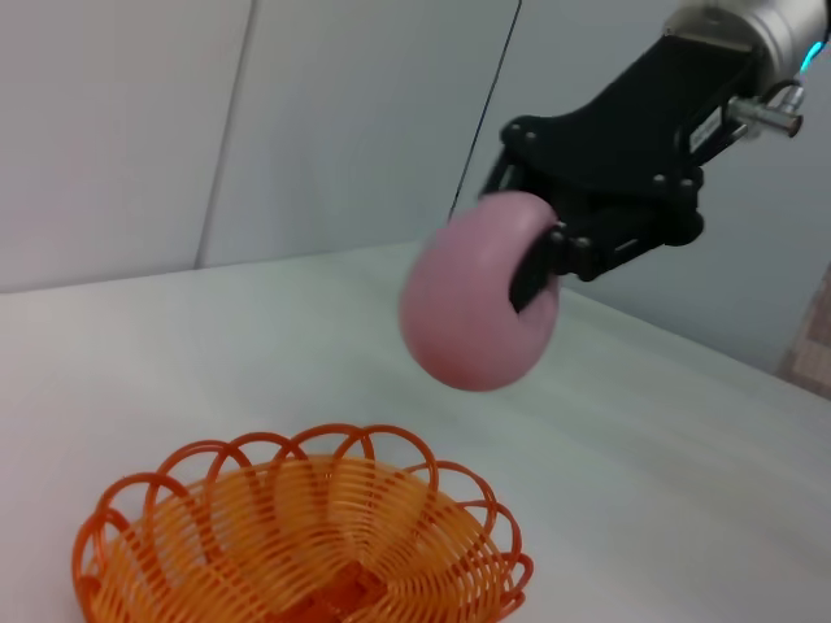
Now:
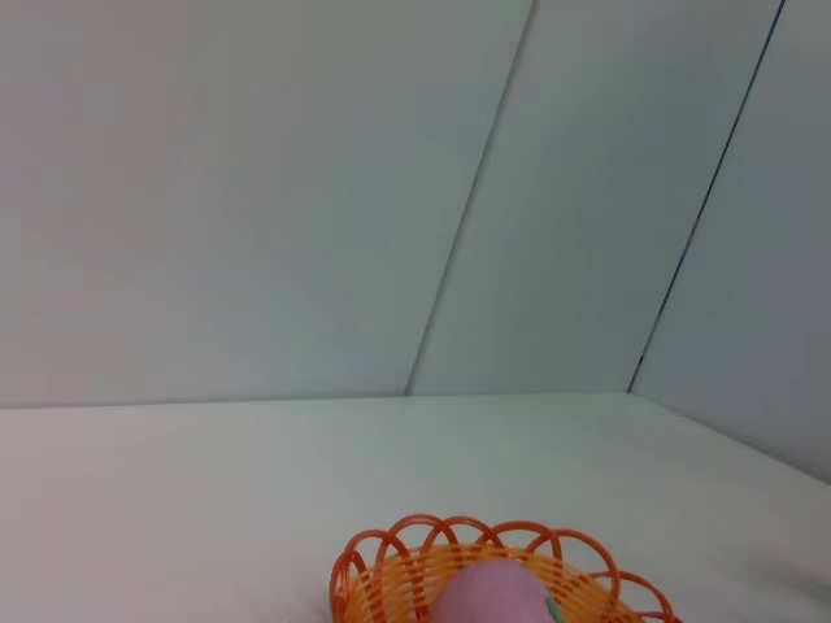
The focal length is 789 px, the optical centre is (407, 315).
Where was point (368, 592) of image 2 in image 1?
[136, 551]
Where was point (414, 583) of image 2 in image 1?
[200, 523]
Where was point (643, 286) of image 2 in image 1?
[451, 124]
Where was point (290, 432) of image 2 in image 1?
[44, 334]
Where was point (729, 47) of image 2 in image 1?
out of view
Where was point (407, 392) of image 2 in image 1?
[197, 262]
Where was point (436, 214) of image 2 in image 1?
[207, 49]
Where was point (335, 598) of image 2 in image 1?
[81, 580]
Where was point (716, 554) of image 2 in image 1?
[531, 407]
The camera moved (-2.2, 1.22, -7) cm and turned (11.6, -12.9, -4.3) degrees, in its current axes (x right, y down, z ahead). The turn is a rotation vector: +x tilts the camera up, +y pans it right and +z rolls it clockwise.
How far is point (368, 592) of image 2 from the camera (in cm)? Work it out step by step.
Same point in image 1: (136, 551)
Lens distortion: small
Corrected for the turn = (136, 551) rotated by (-11.6, 12.9, 4.3) degrees = (287, 705)
Disparity in y = 705 − 592 = 113 px
Pixels from centre = 705 − 315 = 390 px
Depth = (focal length × move down − pixels from centre × move ahead) ÷ disparity = (789 × 1.22 − 390 × (-7)) ÷ 113 = (962.58 − (-2730)) ÷ 113 = 3692.58 ÷ 113 = 32.7 cm
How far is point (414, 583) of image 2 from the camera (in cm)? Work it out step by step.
Same point in image 1: (200, 523)
Lens distortion: small
Corrected for the turn = (200, 523) rotated by (-11.6, 12.9, 4.3) degrees = (353, 685)
Disparity in y = 685 − 583 = 102 px
Pixels from centre = 685 − 315 = 370 px
Depth = (focal length × move down − pixels from centre × move ahead) ÷ disparity = (789 × 1.22 − 370 × (-7)) ÷ 102 = (962.58 − (-2590)) ÷ 102 = 3552.58 ÷ 102 = 34.8 cm
